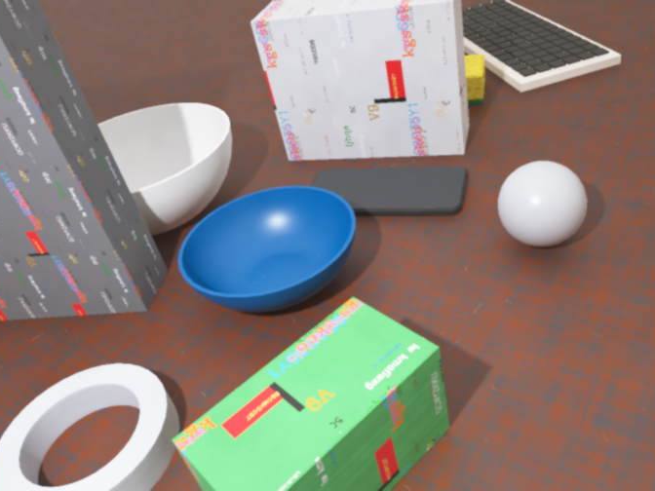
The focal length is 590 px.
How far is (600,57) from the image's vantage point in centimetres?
68.8

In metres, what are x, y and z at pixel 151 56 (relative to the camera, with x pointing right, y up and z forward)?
(-0.313, 0.336, 1.079)

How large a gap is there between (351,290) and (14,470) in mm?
253

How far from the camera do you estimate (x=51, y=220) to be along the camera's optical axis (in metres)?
0.46

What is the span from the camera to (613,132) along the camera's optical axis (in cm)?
58.1

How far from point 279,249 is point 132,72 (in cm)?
64.9

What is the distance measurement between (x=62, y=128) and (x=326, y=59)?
0.26m

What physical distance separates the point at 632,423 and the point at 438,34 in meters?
0.36

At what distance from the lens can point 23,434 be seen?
0.39 metres

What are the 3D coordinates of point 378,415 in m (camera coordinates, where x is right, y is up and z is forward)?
(0.026, -0.085, 0.296)

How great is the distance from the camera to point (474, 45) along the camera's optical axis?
31.33 inches

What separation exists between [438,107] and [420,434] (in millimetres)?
349

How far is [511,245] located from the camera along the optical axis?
47.7 centimetres

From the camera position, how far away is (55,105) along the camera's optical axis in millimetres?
413

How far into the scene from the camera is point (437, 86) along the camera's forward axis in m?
0.56

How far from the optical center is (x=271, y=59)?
23.43 inches

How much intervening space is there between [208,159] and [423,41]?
22.4 centimetres

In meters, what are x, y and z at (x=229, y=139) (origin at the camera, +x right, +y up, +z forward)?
(-0.094, 0.102, 0.580)

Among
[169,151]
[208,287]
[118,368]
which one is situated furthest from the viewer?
[169,151]

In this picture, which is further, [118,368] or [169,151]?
[169,151]

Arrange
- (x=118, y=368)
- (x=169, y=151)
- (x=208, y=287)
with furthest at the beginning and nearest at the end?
1. (x=169, y=151)
2. (x=208, y=287)
3. (x=118, y=368)

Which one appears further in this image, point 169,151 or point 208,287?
point 169,151
